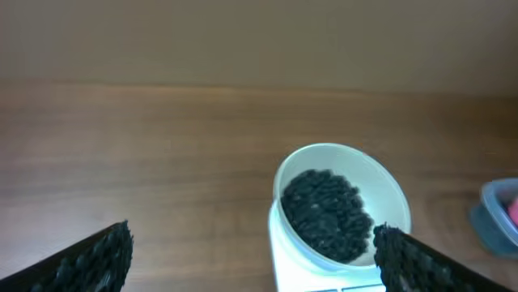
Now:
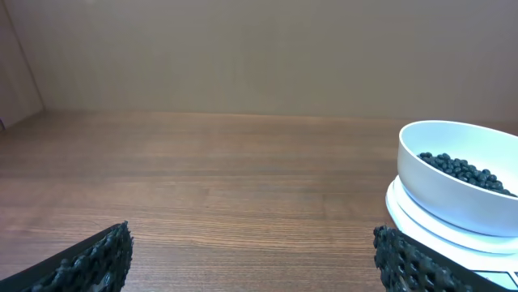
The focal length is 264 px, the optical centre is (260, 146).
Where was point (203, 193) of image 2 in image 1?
[95, 215]
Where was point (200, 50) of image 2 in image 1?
[76, 15]
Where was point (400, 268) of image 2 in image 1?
on the gripper
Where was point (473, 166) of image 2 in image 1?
[345, 186]
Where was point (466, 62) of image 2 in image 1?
[384, 38]
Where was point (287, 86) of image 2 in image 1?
[196, 57]
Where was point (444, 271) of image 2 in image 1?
on the gripper
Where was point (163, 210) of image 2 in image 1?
[51, 243]
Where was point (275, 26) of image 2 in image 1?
out of view
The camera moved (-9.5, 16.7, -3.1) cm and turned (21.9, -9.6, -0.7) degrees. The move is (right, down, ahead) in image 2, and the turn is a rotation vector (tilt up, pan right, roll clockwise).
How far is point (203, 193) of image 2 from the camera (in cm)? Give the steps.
Match in image 1: (95, 215)
Lens distortion: small
Corrected for the turn = (95, 215) rotated by (-21.9, 9.6, 0.7) degrees = (126, 326)
Shift in y = 326 - 193 = 133 px
Pixels from centre = 326 - 146 = 180 px
Depth = (focal length × move down - pixels from centre × move ahead) / shift = (264 × 16.7 - 180 × (-3.1)) / 133 = (4408.8 - (-558)) / 133 = 4966.8 / 133 = 37.3 cm
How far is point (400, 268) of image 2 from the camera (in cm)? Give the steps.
Match in image 1: it moves with the camera, so can't triangulate
Estimated depth ≈ 8.4 cm
